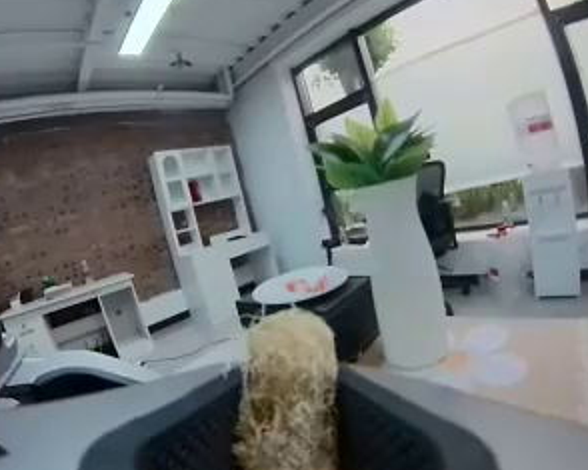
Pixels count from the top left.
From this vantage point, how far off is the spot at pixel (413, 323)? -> The camera is 34.3 cm from the spot at pixel (413, 323).
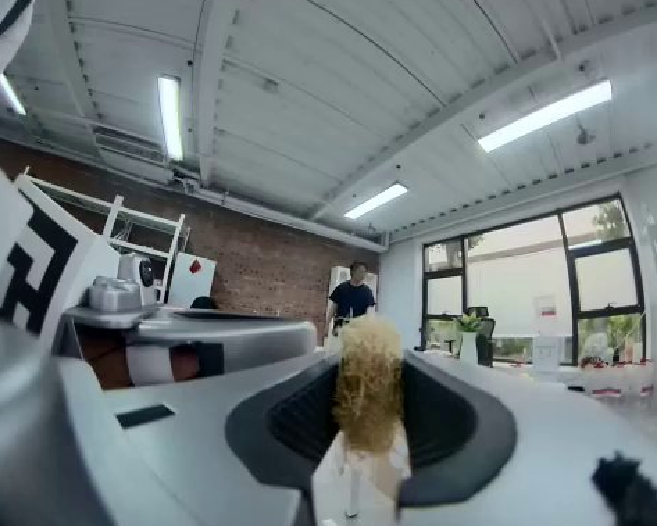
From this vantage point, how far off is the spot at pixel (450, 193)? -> The camera is 270.5 cm from the spot at pixel (450, 193).
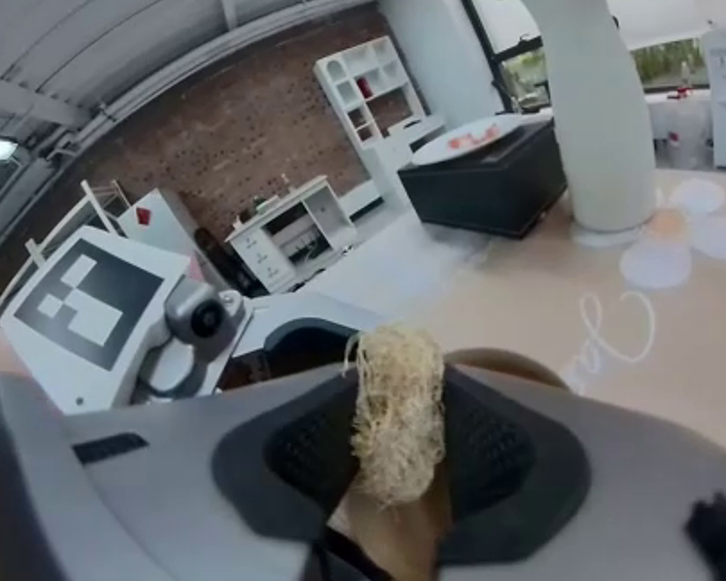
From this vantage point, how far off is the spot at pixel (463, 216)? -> The camera is 31.1 cm from the spot at pixel (463, 216).
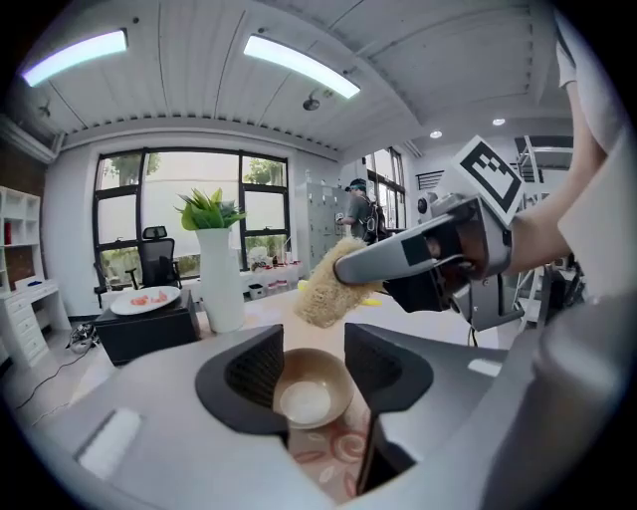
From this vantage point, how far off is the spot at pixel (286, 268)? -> The camera is 250.2 cm from the spot at pixel (286, 268).
